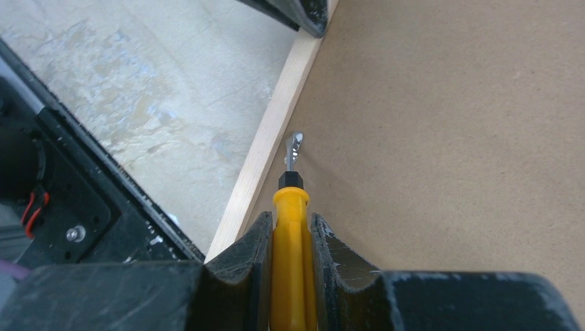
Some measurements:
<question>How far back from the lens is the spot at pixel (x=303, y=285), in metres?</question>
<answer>~0.111 m.</answer>
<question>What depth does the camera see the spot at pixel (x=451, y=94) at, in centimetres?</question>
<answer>~18.2 cm.</answer>
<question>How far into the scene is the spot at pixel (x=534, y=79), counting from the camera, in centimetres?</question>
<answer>~17.2 cm.</answer>
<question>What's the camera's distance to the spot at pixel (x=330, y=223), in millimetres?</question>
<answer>~194 mm.</answer>
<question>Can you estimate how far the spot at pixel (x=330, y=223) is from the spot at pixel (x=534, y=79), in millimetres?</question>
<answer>~148 mm.</answer>
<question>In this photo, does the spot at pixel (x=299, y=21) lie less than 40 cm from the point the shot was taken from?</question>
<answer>Yes.</answer>
